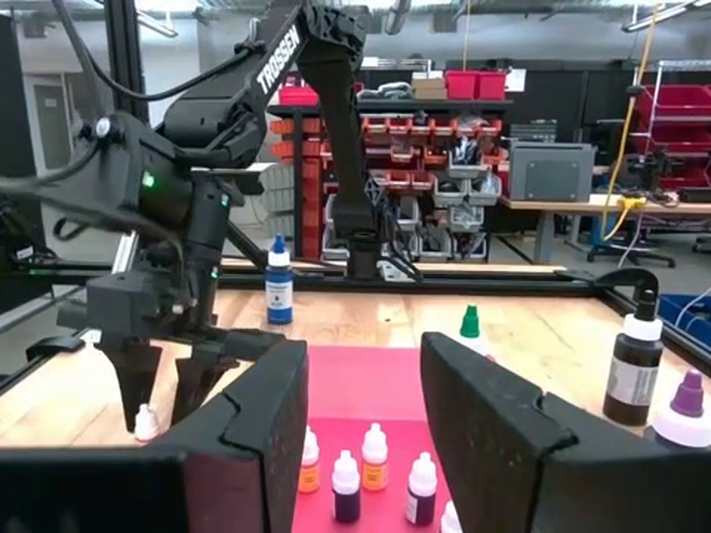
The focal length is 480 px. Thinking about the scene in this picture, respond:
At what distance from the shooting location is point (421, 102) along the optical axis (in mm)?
2208

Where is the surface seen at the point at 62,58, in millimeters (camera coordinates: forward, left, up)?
(3963, 2562, 1824)

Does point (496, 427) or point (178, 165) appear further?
point (178, 165)

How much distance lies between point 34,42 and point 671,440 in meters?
4.926

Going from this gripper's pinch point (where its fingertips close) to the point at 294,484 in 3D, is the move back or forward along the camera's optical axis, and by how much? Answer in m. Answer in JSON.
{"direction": "back", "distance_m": 0.026}

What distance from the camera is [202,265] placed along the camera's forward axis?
0.352 m

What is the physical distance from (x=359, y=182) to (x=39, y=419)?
0.481 m

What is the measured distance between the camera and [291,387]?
0.251ft

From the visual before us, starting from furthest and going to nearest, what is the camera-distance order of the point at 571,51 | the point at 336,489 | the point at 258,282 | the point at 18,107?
1. the point at 571,51
2. the point at 18,107
3. the point at 258,282
4. the point at 336,489

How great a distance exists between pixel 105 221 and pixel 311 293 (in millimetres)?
470

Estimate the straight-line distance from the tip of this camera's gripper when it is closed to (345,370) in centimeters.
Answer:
32.0

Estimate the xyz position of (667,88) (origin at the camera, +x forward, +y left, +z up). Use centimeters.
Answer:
(347.0, -216.3, 124.4)

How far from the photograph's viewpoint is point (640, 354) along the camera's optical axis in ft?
1.380

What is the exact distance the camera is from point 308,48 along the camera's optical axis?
1.796 ft

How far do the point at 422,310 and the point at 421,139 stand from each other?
5.671ft

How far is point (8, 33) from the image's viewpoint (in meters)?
2.601

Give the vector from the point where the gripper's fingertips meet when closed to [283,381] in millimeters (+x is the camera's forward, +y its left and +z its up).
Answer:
(-32, 14, 0)

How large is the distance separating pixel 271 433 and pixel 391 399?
378mm

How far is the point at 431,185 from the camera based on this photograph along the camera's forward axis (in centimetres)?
231.6

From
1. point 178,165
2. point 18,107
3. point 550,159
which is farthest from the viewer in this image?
point 18,107

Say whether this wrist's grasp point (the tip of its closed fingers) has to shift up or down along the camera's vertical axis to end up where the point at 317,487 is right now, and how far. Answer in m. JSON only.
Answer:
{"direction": "down", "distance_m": 0.137}

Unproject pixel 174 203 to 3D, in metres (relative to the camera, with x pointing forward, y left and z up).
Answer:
(0.328, 0.129, 0.045)

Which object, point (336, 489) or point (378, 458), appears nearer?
point (336, 489)

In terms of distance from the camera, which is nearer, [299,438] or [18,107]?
[299,438]

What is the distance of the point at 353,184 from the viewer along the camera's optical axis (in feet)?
2.277

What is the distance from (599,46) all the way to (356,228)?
181.28 inches

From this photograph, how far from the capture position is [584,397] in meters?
0.471
